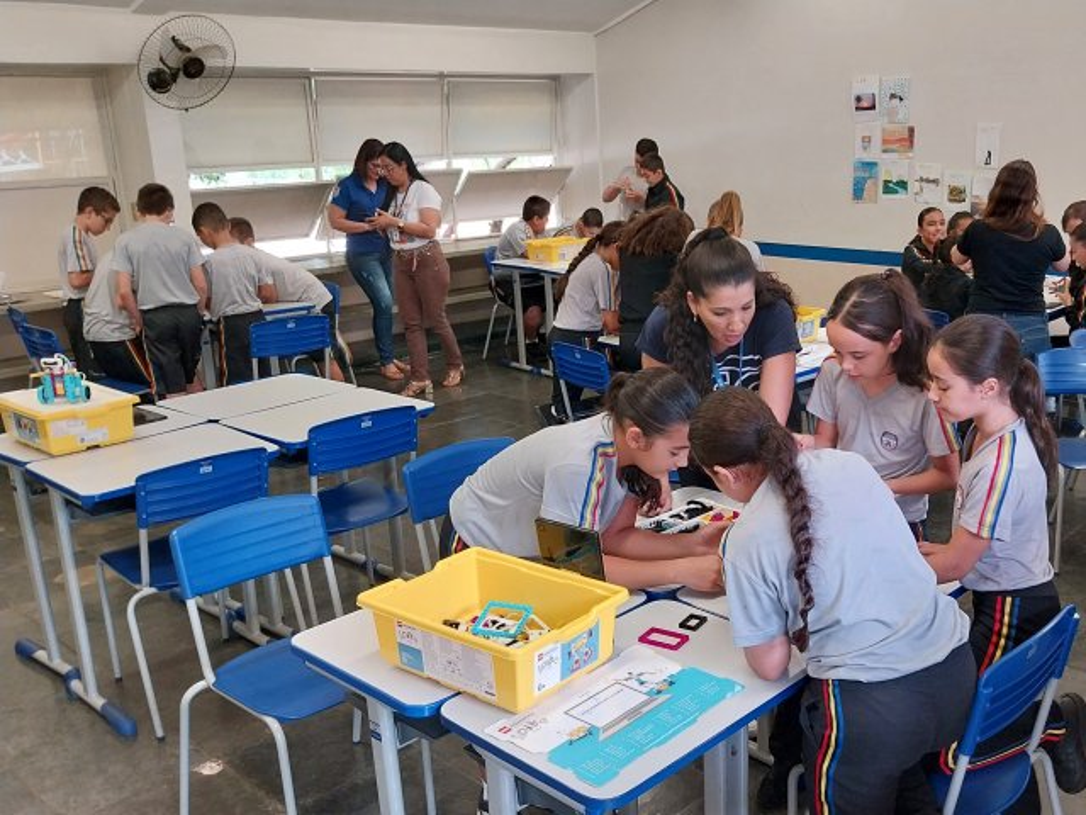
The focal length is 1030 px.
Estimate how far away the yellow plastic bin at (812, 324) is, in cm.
479.7
